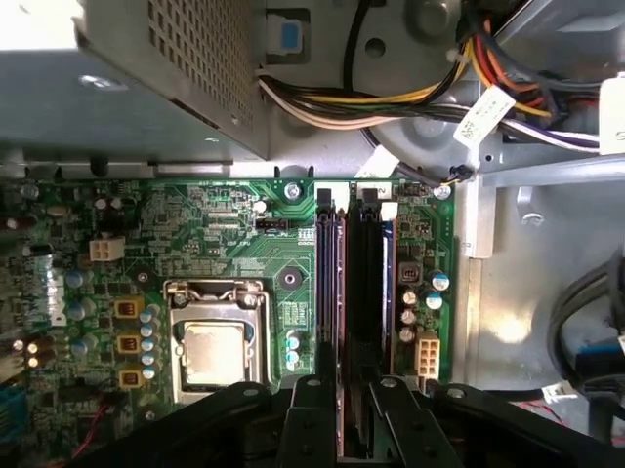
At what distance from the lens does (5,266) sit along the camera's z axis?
0.198 metres

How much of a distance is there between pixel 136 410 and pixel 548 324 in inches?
8.95

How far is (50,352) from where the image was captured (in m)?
0.201

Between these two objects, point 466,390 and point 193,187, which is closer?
point 466,390

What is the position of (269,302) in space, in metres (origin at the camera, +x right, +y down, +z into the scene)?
(-0.022, 0.032, 0.191)

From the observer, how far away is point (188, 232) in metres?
0.192

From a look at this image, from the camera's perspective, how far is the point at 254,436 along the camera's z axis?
99 millimetres

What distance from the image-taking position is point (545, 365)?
0.212m

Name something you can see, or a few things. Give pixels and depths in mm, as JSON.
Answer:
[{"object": "long dark memory stick", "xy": [363, 293], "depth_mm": 167}]

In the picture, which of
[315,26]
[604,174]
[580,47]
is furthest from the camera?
[315,26]

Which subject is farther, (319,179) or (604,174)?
(319,179)

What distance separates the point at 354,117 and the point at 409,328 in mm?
103

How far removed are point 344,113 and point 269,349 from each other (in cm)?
12.1

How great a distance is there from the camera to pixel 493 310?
0.686ft

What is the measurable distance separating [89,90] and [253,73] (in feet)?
0.337

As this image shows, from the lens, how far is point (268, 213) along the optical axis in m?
0.190

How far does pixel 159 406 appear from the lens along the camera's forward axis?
20.3 centimetres

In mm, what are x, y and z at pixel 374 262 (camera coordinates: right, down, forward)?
(27, 11, 169)
